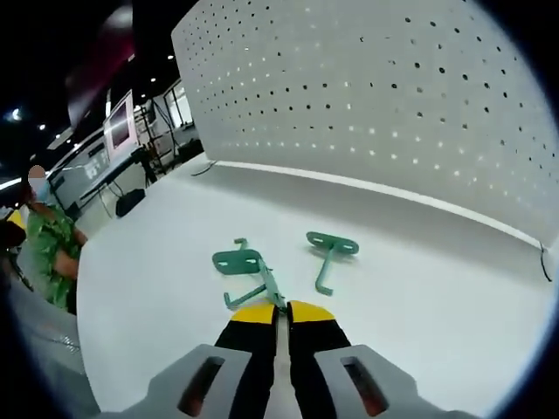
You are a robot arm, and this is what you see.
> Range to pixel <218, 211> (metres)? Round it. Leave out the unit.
0.24
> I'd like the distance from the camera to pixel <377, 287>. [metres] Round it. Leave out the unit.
0.12
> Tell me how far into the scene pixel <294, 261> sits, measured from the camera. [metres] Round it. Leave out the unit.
0.15
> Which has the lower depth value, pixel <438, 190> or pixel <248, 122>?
pixel <438, 190>
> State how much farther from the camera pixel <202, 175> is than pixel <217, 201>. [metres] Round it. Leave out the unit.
0.11
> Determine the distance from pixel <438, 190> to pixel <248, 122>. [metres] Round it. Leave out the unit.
0.28
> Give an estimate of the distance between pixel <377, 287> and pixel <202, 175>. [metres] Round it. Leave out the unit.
0.38
